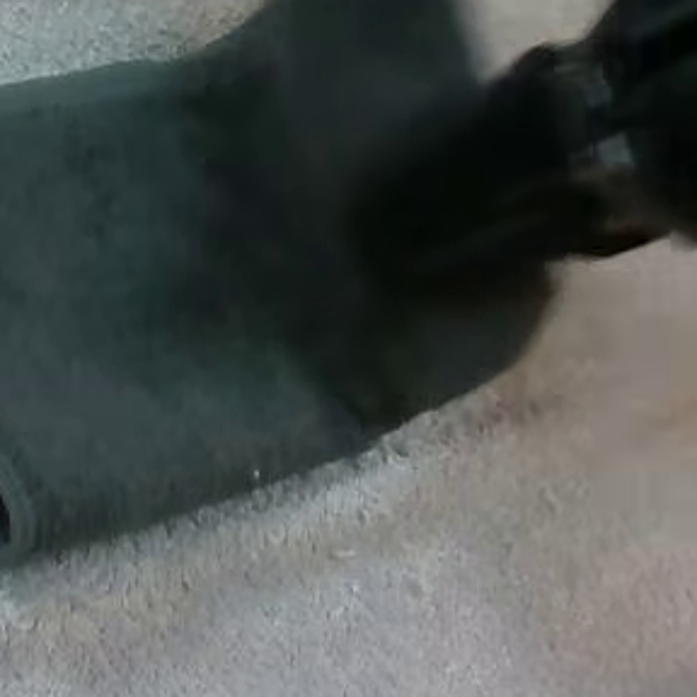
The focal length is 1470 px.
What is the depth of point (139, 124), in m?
0.443
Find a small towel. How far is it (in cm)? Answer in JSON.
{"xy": [119, 306], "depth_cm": 41.3}
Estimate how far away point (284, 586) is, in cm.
40.7
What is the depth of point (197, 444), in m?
0.409
